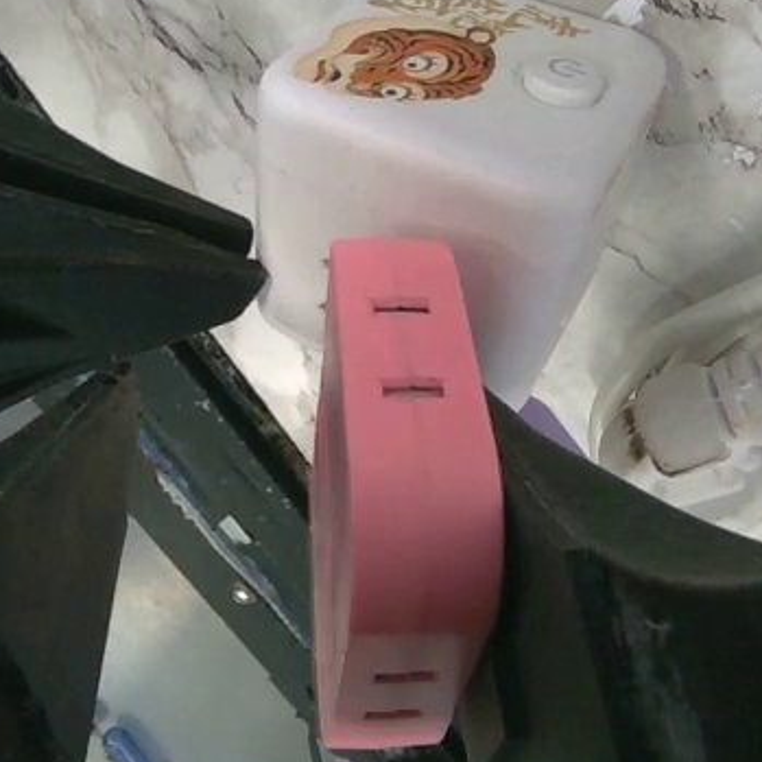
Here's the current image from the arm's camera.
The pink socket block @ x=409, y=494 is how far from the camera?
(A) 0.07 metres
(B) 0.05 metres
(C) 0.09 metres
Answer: C
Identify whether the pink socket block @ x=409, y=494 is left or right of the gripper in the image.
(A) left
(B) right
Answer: B
